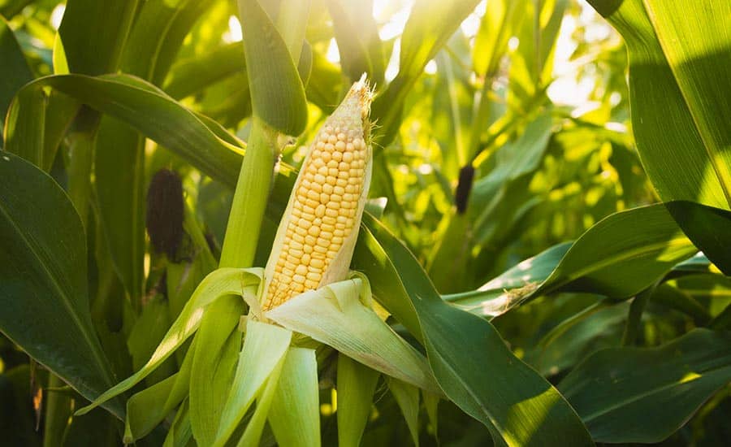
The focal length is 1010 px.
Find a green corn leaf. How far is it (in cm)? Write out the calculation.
Pixel: (594, 262)
Edge pixels: (451, 299), (682, 233)
Size in pixels = sqrt((682 - 451)^2 + (299 - 233)^2) = 240 px
True size: about 21.7 cm
Distance from the camera = focal length * true size / size in pixels = 1010 * 21.7 / 240 = 91.3 cm
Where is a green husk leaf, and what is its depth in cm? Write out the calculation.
Pixel: (188, 322)
Edge pixels: (78, 414), (258, 268)
Size in pixels = sqrt((258 - 78)^2 + (414 - 268)^2) = 232 px
True size: about 17.3 cm
Distance from the camera = focal length * true size / size in pixels = 1010 * 17.3 / 232 = 75.3 cm
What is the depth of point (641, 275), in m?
0.935
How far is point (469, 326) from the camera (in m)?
0.827
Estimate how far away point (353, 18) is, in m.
0.929
